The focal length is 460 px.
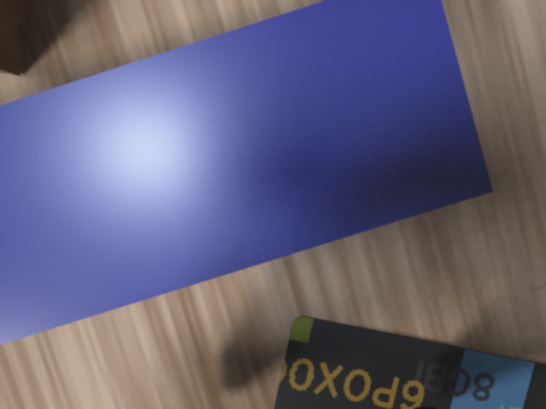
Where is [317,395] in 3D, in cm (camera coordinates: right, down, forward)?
(1.2, 5.2, 12.5)

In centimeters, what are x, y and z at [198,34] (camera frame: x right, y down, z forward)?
(-1.9, -4.4, 11.7)

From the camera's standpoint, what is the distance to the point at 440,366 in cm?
12.5

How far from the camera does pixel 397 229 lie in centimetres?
12.2

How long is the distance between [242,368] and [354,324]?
3.3cm

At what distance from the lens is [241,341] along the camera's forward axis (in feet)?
0.409

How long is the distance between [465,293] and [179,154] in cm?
8.5

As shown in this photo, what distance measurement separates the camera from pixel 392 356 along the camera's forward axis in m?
0.124

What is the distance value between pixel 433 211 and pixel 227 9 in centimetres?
7.5

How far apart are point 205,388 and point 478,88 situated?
109mm

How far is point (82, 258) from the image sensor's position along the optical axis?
0.315 ft

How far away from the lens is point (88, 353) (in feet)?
0.409

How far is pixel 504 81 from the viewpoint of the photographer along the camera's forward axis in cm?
11.9

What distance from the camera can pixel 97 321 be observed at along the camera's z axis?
0.407 ft
